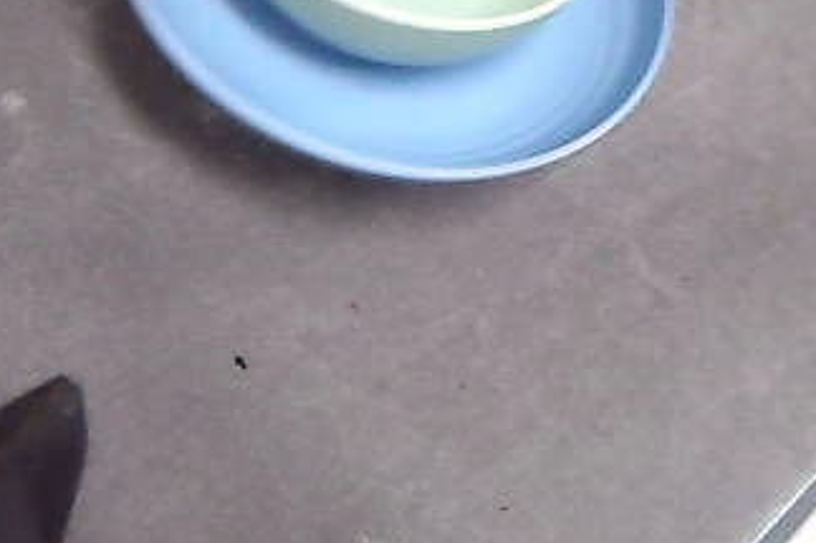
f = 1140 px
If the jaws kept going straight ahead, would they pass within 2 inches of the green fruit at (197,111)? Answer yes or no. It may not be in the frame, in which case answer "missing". missing
